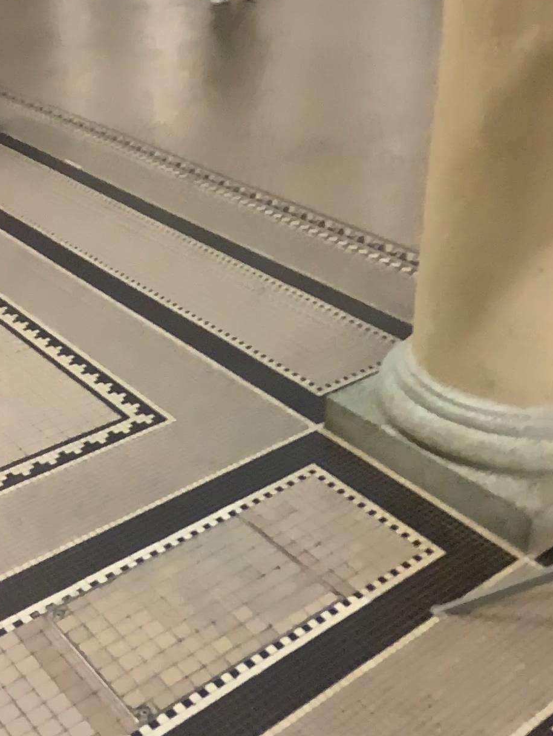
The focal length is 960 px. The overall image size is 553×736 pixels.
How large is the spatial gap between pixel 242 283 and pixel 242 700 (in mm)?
2067

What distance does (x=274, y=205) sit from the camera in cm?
447

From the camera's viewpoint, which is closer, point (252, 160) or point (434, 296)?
point (434, 296)

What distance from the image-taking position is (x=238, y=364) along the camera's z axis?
3142mm

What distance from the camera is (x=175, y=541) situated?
2.37 m

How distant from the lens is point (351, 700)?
6.33ft

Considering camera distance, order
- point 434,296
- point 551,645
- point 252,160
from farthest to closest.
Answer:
point 252,160 → point 434,296 → point 551,645

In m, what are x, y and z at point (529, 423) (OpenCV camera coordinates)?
(0.63, 0.14, 2.41)

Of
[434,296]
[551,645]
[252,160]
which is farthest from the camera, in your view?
[252,160]

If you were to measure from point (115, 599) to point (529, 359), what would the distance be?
114 cm

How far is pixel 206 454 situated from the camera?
268 cm

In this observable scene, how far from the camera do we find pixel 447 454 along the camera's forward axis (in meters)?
2.48

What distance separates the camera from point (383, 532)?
7.84 ft

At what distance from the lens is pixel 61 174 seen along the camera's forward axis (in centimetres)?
487

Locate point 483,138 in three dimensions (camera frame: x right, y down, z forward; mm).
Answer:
(463, -515, 2143)

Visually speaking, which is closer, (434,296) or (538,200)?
(538,200)

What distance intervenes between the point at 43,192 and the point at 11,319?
1.40 meters

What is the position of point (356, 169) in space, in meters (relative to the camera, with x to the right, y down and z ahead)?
(0.40, -1.00, 4.80)

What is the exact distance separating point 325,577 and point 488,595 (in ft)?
1.22

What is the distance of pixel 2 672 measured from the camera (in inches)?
77.9

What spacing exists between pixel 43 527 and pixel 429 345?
3.58 ft

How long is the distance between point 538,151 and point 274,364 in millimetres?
1276
